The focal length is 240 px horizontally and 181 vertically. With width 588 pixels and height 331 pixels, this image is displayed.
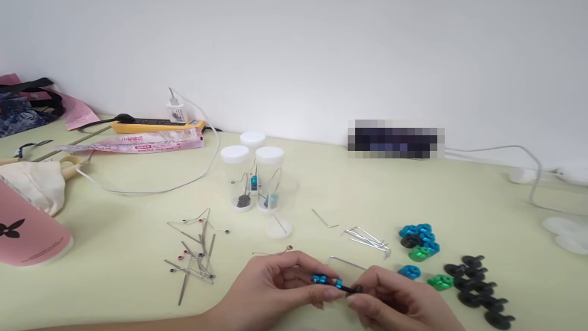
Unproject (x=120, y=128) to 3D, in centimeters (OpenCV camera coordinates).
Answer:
(-40.9, -11.7, 51.9)

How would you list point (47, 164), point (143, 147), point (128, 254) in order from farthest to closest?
1. point (143, 147)
2. point (47, 164)
3. point (128, 254)

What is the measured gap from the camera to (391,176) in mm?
466

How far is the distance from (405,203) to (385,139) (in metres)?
0.239

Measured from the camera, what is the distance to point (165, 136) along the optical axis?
47.7 centimetres

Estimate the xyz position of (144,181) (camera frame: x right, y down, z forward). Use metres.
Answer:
(-0.264, 0.037, 0.385)

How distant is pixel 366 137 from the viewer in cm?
57.3

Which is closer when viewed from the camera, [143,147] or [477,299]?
[477,299]

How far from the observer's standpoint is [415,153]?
0.580m

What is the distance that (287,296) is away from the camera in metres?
0.190

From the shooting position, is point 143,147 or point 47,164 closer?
point 47,164

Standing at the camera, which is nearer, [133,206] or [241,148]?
[241,148]

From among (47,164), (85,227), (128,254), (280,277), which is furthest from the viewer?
(47,164)

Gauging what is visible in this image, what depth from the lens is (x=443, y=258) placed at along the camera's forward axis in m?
0.308

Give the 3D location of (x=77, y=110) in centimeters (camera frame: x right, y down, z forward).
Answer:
(-58.8, -20.0, 59.1)

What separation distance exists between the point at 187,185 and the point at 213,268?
0.194m

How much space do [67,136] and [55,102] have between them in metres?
0.232

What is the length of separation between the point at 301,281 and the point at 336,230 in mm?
117

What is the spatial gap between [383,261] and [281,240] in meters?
0.127

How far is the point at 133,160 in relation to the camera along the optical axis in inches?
17.45

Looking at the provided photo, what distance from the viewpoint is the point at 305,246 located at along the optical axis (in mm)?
301

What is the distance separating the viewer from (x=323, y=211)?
1.193ft

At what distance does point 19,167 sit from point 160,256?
308mm
